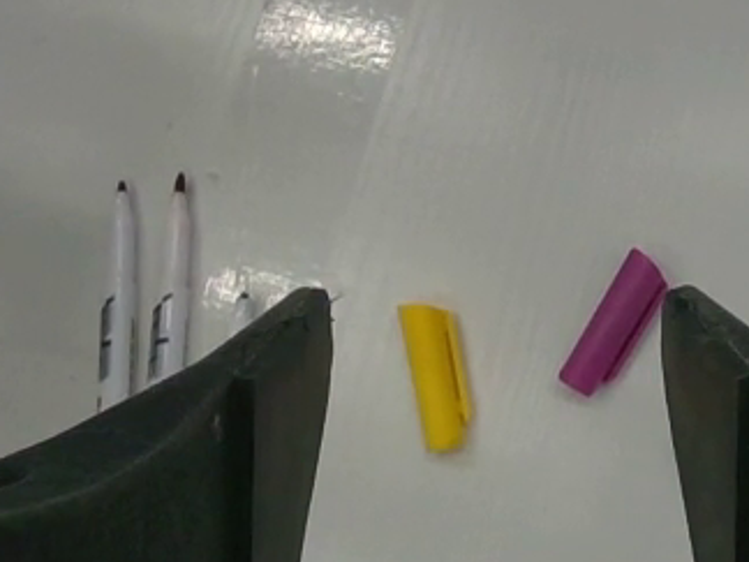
[request] Shifting my gaze from the purple cap at [632, 301] to the yellow cap at [431, 336] in this shot, do my eyes move right or left?
[reply] left
[request] In the camera image, which one lacks the other on its right side: the purple cap at [632, 301] or the yellow cap at [431, 336]?
[reply] the purple cap
